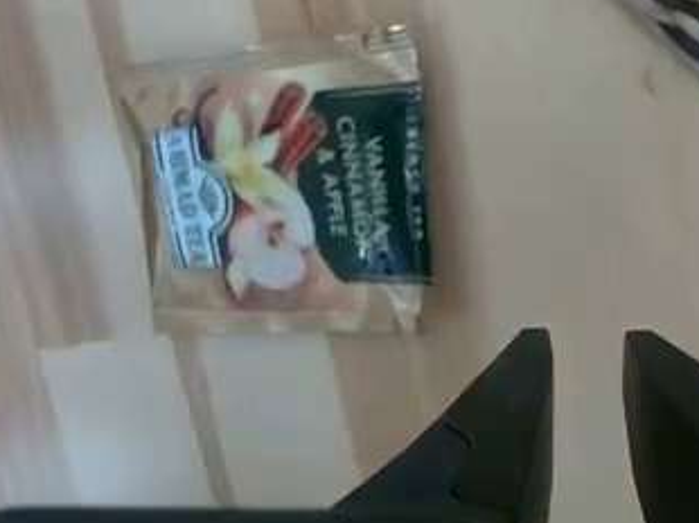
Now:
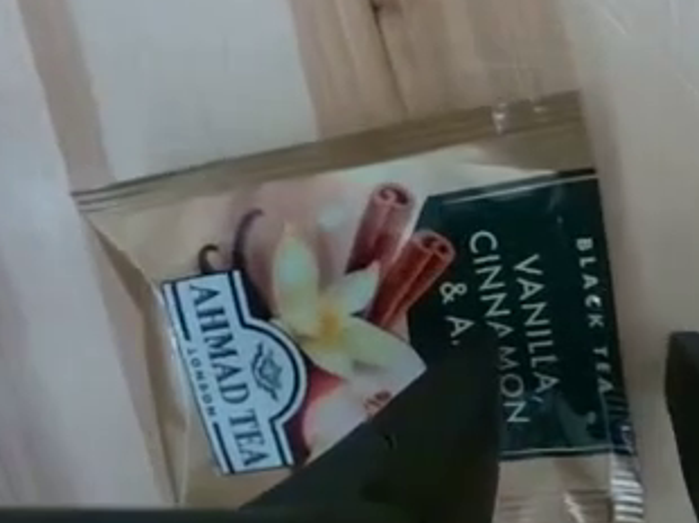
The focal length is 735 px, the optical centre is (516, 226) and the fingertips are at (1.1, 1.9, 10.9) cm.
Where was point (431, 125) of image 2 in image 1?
[326, 42]
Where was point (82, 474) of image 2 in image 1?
[105, 275]
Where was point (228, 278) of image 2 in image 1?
[189, 132]
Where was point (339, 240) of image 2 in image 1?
[257, 113]
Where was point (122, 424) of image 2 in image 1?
[130, 238]
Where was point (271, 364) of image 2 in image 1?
[211, 193]
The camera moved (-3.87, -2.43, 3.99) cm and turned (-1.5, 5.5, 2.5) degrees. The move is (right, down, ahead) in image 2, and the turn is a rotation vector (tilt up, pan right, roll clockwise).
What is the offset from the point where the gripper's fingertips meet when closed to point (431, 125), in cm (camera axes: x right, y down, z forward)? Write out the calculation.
Same point in image 1: (326, 42)
Lens distortion: small
Without the rotation = (326, 42) rotated by (1.5, -5.5, -2.5) degrees = (238, 26)
Shift in x = 238 − 431 = -193 px
Pixels from centre = 238 − 516 = -278 px
Depth = (focal length × move right − pixels from centre × move ahead) ÷ shift = (735 × (-3.87) − (-278) × 3.99) ÷ (-193) = (-2844.45 − (-1109.22)) ÷ (-193) = -1735.23 ÷ (-193) = 9.0 cm
Right of the camera = (x − centre x) × depth ÷ focal length = (431 − 516) × 9.0 ÷ 735 = -1.0 cm
Down from the camera = (y − centre y) × depth ÷ focal length = (125 − 226) × 9.0 ÷ 735 = -1.2 cm
Offset = (right, down, depth) − fingertips = (-1.0, -1.2, 9.0) − (1.1, 1.9, 10.9) = (-2.1, -3.1, -1.9) cm
Between the fingers? no
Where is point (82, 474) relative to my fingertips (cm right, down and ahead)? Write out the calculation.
Same point in image 1: (105, 275)
Lens distortion: small
Without the rotation = (105, 275) rotated by (1.5, -5.5, -2.5) degrees = (10, 279)
Shift in y = 279 − 474 = -195 px
Pixels from centre = 279 − 226 = 53 px
Depth = (focal length × move down − pixels from centre × move ahead) ÷ shift = (735 × (-2.43) − 53 × 3.99) ÷ (-195) = (-1786.05 − 211.47) ÷ (-195) = -1997.52 ÷ (-195) = 10.2 cm
Right of the camera = (x − centre x) × depth ÷ focal length = (82 − 516) × 10.2 ÷ 735 = -6.0 cm
Down from the camera = (y − centre y) × depth ÷ focal length = (474 − 226) × 10.2 ÷ 735 = 3.4 cm
Offset = (right, down, depth) − fingertips = (-6.0, 3.4, 10.2) − (1.1, 1.9, 10.9) = (-7.1, 1.5, -0.7) cm
Between the fingers? no
